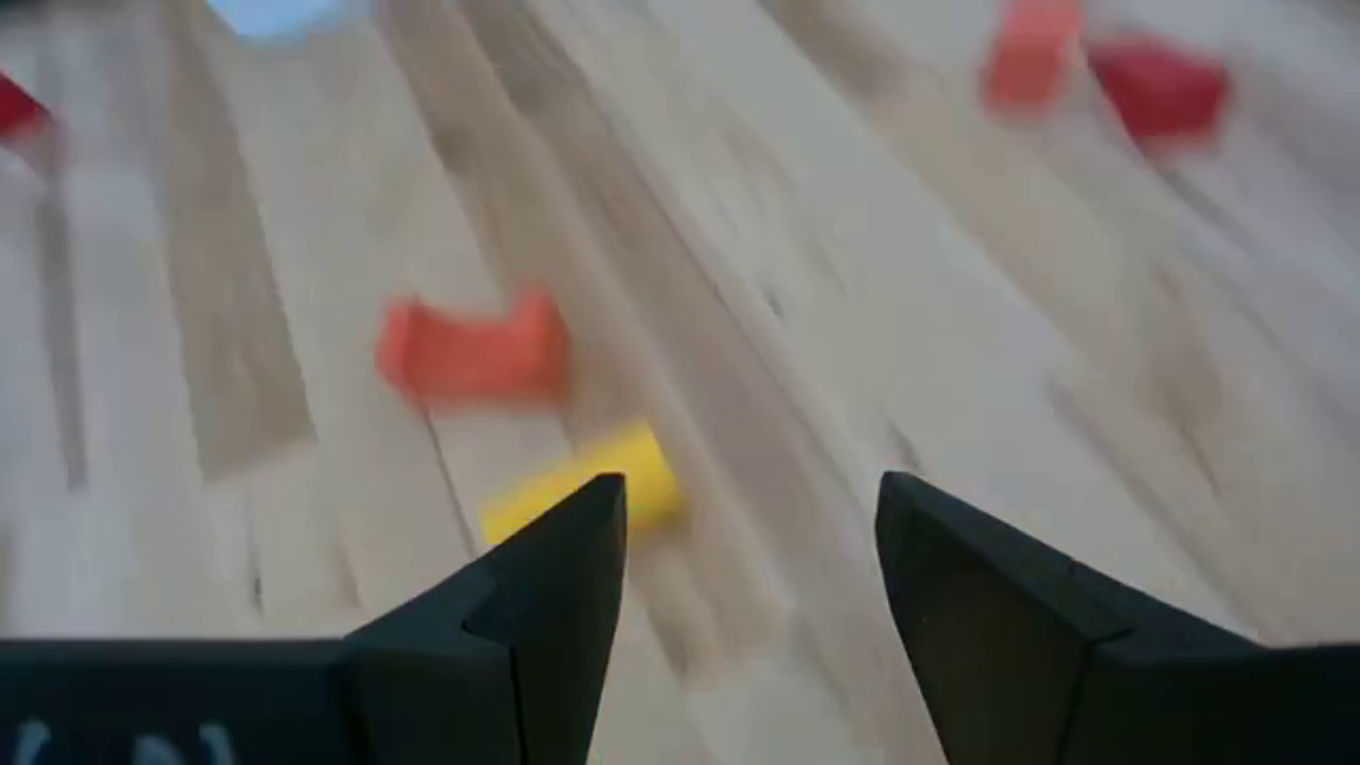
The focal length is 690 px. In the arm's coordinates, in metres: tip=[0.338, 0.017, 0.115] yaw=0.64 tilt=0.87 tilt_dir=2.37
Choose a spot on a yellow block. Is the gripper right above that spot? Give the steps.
Yellow block: at (625, 455)
Spot straight below the gripper: (789, 629)
Offset right in the picture ≈ -0.047 m
Offset up in the picture ≈ 0.050 m
Picture right, in the arm's axes = (cos(yaw), sin(yaw)) = (cos(0.64), sin(0.64)) = (0.802, 0.597)
Picture up, in the arm's axes = (-sin(yaw), cos(yaw)) = (-0.597, 0.802)
Move = offset right × picture right + offset up × picture up = -0.047 × (0.802, 0.597) + 0.050 × (-0.597, 0.802) = (-0.068, 0.012) m
New position = tip + move = (0.338, 0.017) + (-0.068, 0.012) = (0.270, 0.029) m
Distance to move = √((-0.068)² + 0.012²) = 0.069 m
Lined up (within 0.02 m)? 0.069 ≥ 0.02, so no
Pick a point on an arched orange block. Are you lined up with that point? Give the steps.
Arched orange block: at (455, 360)
Spot straight below the gripper: (789, 629)
Offset right in the picture ≈ -0.113 m
Offset up in the picture ≈ 0.091 m
Picture right, in the arm's axes = (cos(yaw), sin(yaw)) = (cos(0.64), sin(0.64)) = (0.802, 0.597)
Picture up, in the arm's axes = (-sin(yaw), cos(yaw)) = (-0.597, 0.802)
Move = offset right × picture right + offset up × picture up = -0.113 × (0.802, 0.597) + 0.091 × (-0.597, 0.802) = (-0.145, 0.006) m
New position = tip + move = (0.338, 0.017) + (-0.145, 0.006) = (0.193, 0.023) m
Distance to move = √((-0.145)² + 0.006²) = 0.145 m
Lined up (within 0.02 m)? 0.145 ≥ 0.02, so no
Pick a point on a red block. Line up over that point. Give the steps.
Red block: at (1163, 86)
Spot straight below the gripper: (789, 629)
Offset right in the picture ≈ 0.161 m
Offset up in the picture ≈ 0.199 m
Picture right, in the arm's axes = (cos(yaw), sin(yaw)) = (cos(0.64), sin(0.64)) = (0.802, 0.597)
Picture up, in the arm's axes = (-sin(yaw), cos(yaw)) = (-0.597, 0.802)
Move = offset right × picture right + offset up × picture up = 0.161 × (0.802, 0.597) + 0.199 × (-0.597, 0.802) = (0.010, 0.256) m
New position = tip + move = (0.338, 0.017) + (0.010, 0.256) = (0.348, 0.273) m
Distance to move = √(0.010² + 0.256²) = 0.256 m
Lined up already (within 0.02 m)? 0.256 ≥ 0.02, so no
